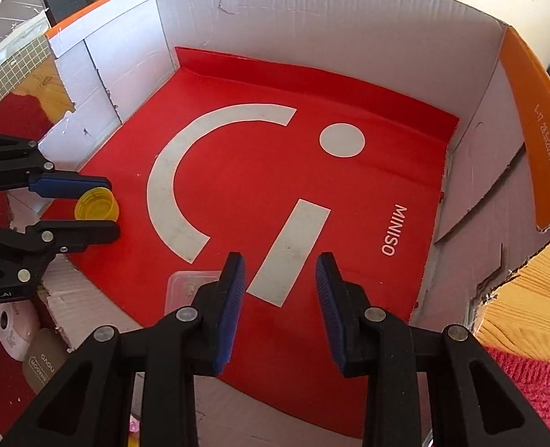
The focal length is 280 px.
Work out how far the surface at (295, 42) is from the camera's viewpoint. 172 millimetres.
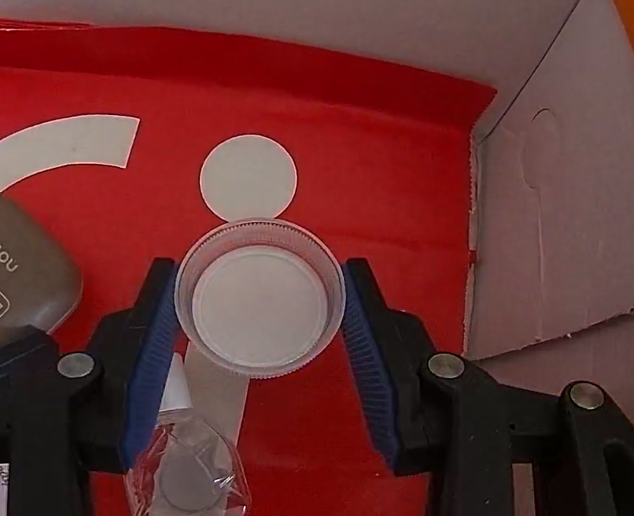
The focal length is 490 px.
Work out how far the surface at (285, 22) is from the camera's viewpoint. 132 millimetres.
